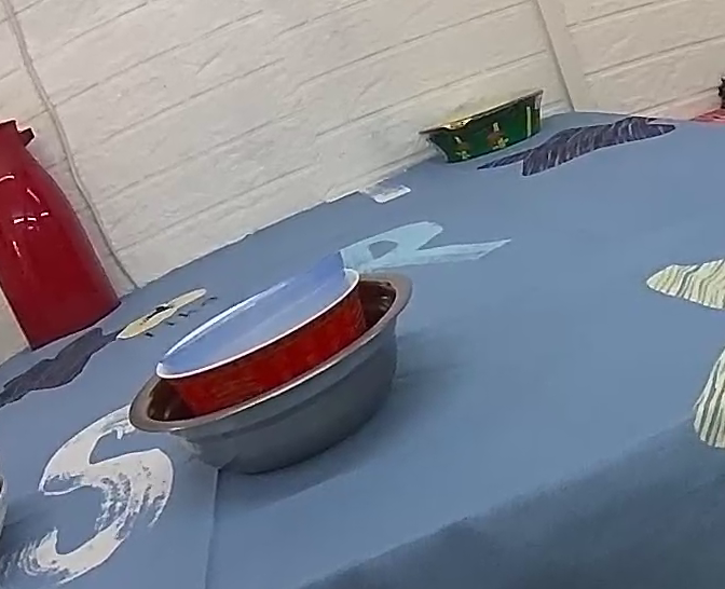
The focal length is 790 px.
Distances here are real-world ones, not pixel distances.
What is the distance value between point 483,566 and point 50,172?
3.196 feet

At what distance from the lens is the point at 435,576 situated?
257mm

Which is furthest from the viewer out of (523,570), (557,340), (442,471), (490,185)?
(490,185)

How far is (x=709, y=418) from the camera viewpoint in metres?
0.256

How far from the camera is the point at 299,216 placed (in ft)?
3.476

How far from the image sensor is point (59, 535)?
38.9 cm

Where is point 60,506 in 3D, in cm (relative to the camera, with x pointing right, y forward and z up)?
(-17.6, 42.9, -11.5)

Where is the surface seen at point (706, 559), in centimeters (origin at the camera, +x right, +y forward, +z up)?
(12.2, 25.7, -9.3)

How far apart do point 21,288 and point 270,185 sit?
1.184 ft

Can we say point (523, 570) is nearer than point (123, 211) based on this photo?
Yes

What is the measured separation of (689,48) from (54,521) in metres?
1.067

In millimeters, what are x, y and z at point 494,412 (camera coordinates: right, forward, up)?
(53, 320, -47)

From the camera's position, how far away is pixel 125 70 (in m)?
1.044

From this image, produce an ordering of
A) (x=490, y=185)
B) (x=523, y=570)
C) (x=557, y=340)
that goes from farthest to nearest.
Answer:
(x=490, y=185)
(x=557, y=340)
(x=523, y=570)

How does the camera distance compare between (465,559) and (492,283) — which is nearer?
(465,559)

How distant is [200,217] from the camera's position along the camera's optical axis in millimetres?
1097

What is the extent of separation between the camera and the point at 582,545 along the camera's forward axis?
0.255 metres

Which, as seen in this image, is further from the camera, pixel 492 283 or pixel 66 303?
pixel 66 303

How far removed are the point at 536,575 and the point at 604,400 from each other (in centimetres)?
7.5

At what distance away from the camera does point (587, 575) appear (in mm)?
256

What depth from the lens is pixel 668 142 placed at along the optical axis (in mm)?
661

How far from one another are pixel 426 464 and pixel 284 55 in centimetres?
86.2

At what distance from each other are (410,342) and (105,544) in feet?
0.627
